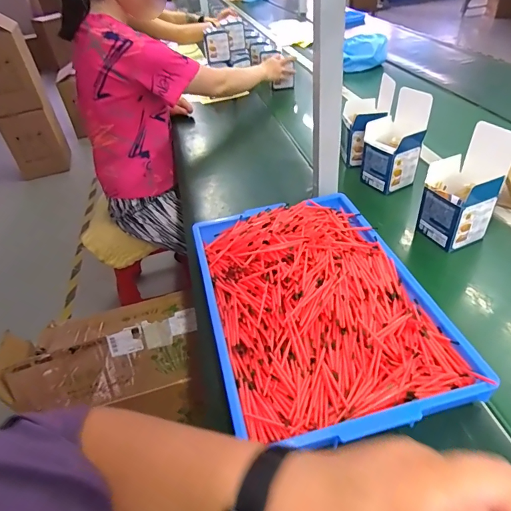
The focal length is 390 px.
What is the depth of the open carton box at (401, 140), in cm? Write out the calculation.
Edge pixels: (408, 87), (381, 192)
Physical size: about 22.5 cm
Apparent size = sqrt((408 - 381)^2 + (192 - 87)^2) = 108 px
Distance from the camera = focal length * physical size / apparent size = 390 * 22.5 / 108 = 81.2 cm
